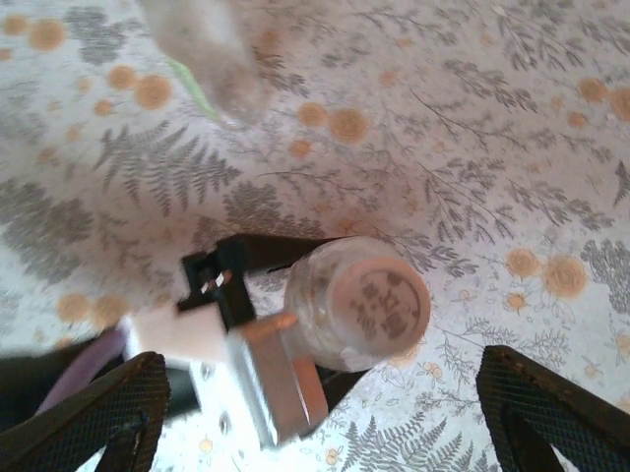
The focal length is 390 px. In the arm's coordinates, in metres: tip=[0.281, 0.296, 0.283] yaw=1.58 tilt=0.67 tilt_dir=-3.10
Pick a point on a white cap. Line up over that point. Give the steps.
White cap: at (377, 299)
Spot straight below the gripper: (329, 329)
Error right in the picture ≈ 0.015 m
Error up in the picture ≈ 0.017 m
Picture right, in the arm's axes = (cos(yaw), sin(yaw)) = (cos(1.58), sin(1.58)) = (-0.009, 1.000)
Picture up, in the arm's axes = (-sin(yaw), cos(yaw)) = (-1.000, -0.009)
Move = error right · picture right + error up · picture up = 0.015 · (-0.009, 1.000) + 0.017 · (-1.000, -0.009) = (-0.017, 0.015) m
Target = tip + move = (0.281, 0.296) + (-0.017, 0.015) = (0.264, 0.311) m
Distance to move = √((-0.017)² + 0.015²) = 0.023 m
Lined up before moving (within 0.02 m)? 0.023 ≥ 0.02, so no
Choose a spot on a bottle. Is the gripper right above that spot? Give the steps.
Bottle: at (200, 33)
Spot straight below the gripper: (329, 329)
Error right in the picture ≈ -0.089 m
Error up in the picture ≈ 0.212 m
Picture right, in the arm's axes = (cos(yaw), sin(yaw)) = (cos(1.58), sin(1.58)) = (-0.009, 1.000)
Picture up, in the arm's axes = (-sin(yaw), cos(yaw)) = (-1.000, -0.009)
Move = error right · picture right + error up · picture up = -0.089 · (-0.009, 1.000) + 0.212 · (-1.000, -0.009) = (-0.211, -0.091) m
Target = tip + move = (0.281, 0.296) + (-0.211, -0.091) = (0.070, 0.205) m
Distance to move = √((-0.211)² + (-0.091)²) = 0.230 m
Lined up (within 0.02 m)? 0.230 ≥ 0.02, so no
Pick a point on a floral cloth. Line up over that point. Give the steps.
Floral cloth: at (456, 132)
Spot straight below the gripper: (329, 329)
Error right in the picture ≈ 0.134 m
Error up in the picture ≈ 0.197 m
Picture right, in the arm's axes = (cos(yaw), sin(yaw)) = (cos(1.58), sin(1.58)) = (-0.009, 1.000)
Picture up, in the arm's axes = (-sin(yaw), cos(yaw)) = (-1.000, -0.009)
Move = error right · picture right + error up · picture up = 0.134 · (-0.009, 1.000) + 0.197 · (-1.000, -0.009) = (-0.198, 0.132) m
Target = tip + move = (0.281, 0.296) + (-0.198, 0.132) = (0.083, 0.428) m
Distance to move = √((-0.198)² + 0.132²) = 0.238 m
Lined up before moving (within 0.02 m)? 0.238 ≥ 0.02, so no
